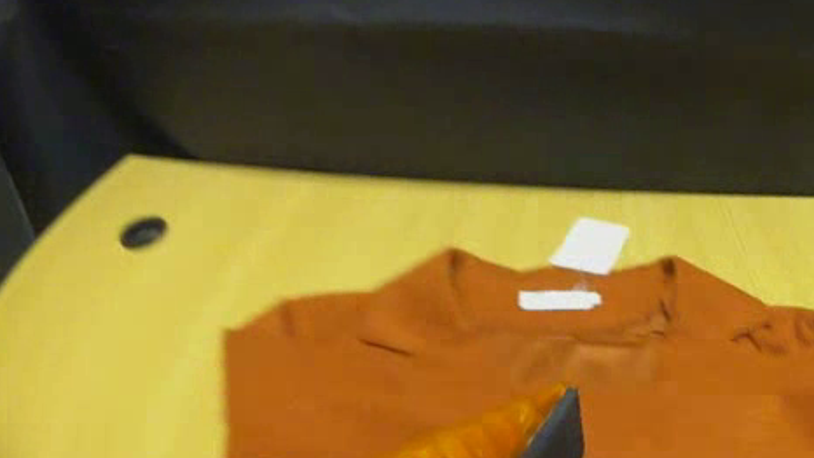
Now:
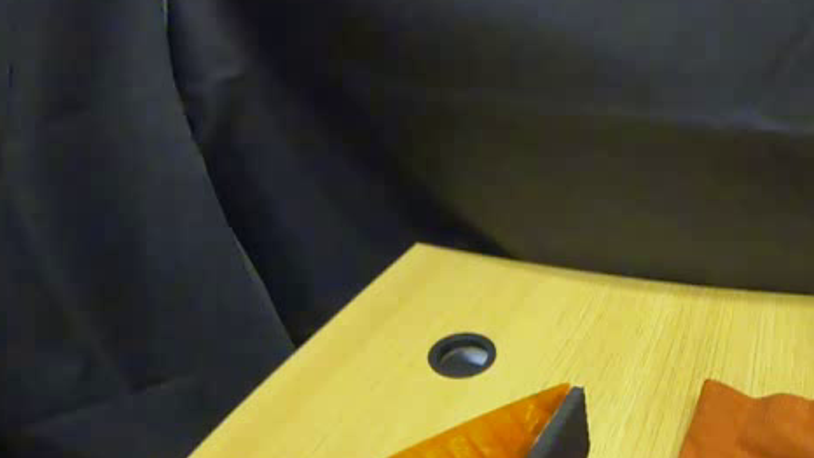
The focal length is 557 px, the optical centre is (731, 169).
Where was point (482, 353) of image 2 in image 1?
[158, 232]
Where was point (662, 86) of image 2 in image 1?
out of view
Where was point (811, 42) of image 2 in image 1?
out of view
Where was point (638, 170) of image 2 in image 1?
[263, 69]
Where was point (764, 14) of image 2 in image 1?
out of view
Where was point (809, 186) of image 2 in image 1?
[380, 74]
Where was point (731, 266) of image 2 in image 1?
[337, 151]
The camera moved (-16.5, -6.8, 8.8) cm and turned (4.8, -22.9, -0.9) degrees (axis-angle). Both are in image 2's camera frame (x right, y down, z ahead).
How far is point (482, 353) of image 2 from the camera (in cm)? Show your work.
Same point in image 1: (158, 232)
Lens distortion: too large to triangulate
Depth ≈ 36.0 cm
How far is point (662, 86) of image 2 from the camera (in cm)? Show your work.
Same point in image 1: out of view, so can't triangulate
Depth ≈ 35.8 cm
